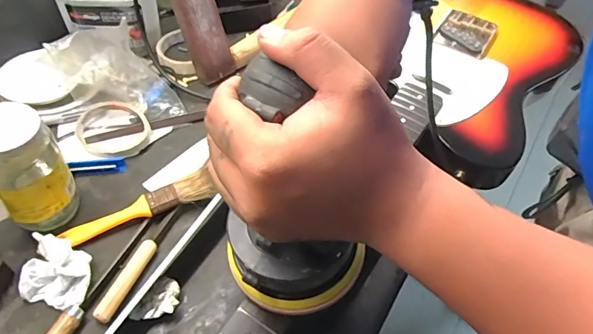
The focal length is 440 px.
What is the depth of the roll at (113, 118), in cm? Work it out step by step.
Edge pixels: (74, 130), (152, 130)
Real span ≈ 9.8 cm
Span in the image = 152 - 74 = 78 px
Depth = focal length · real span / span in the image = 440 · 9.8 / 78 = 55.3 cm
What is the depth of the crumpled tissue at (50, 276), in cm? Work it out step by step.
Edge pixels: (69, 240), (48, 305)
Real span ≈ 6.8 cm
Span in the image = √((69 - 48)² + (305 - 240)²) = 68 px
Depth = focal length · real span / span in the image = 440 · 6.8 / 68 = 44.0 cm
